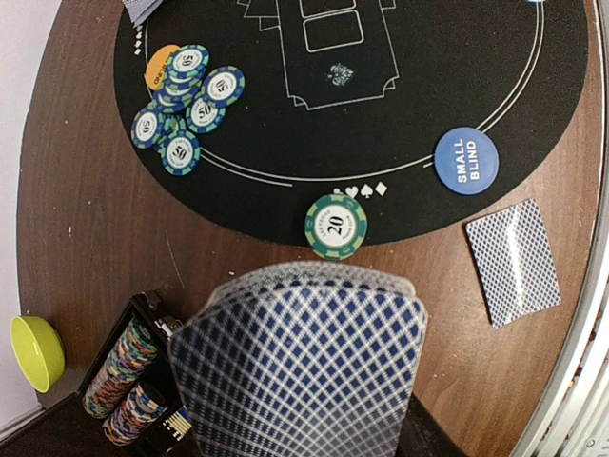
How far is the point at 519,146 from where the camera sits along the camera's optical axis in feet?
0.648

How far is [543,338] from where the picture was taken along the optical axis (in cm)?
20.6

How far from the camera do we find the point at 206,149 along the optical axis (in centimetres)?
25.4

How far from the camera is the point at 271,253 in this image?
0.824ft

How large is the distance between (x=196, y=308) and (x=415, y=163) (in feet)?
0.728

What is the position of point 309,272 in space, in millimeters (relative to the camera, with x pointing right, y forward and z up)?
(-1, 74, -8)

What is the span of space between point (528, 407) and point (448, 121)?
0.251 meters

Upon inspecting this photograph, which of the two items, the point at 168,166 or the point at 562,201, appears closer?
the point at 562,201

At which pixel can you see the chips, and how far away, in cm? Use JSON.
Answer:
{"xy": [181, 105], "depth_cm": 24.4}

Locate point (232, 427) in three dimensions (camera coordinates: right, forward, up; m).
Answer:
(-0.020, 0.067, -0.046)

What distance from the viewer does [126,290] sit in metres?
0.294

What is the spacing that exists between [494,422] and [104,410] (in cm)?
40.8

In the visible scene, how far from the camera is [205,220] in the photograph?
263mm

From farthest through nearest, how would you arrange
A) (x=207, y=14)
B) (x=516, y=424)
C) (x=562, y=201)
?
(x=207, y=14), (x=516, y=424), (x=562, y=201)

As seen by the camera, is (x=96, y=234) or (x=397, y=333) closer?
(x=397, y=333)

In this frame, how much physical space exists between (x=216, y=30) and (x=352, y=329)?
29.1 cm

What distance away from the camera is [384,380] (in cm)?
6.9

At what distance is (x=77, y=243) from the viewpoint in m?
0.310
